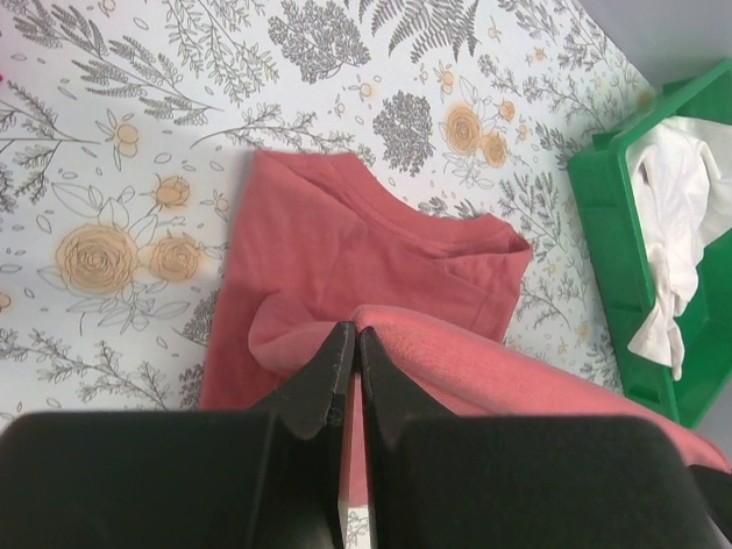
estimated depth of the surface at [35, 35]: 22.5 cm.
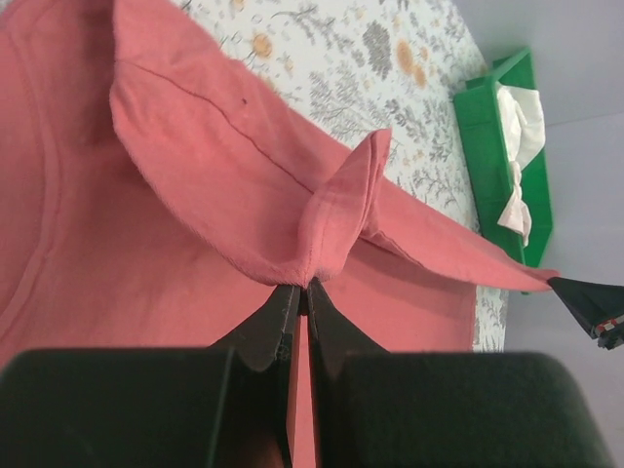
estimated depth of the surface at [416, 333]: 47.9 cm.
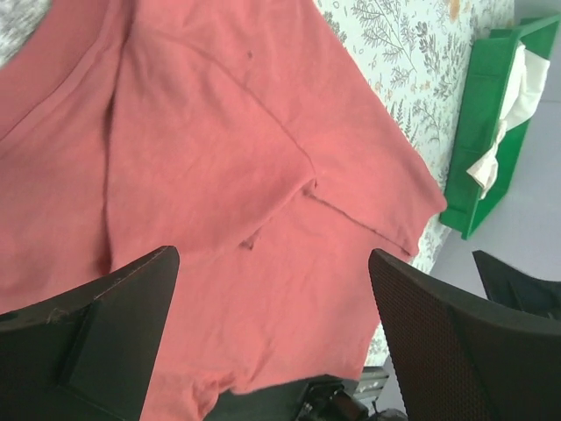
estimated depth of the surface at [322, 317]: 47.6 cm.
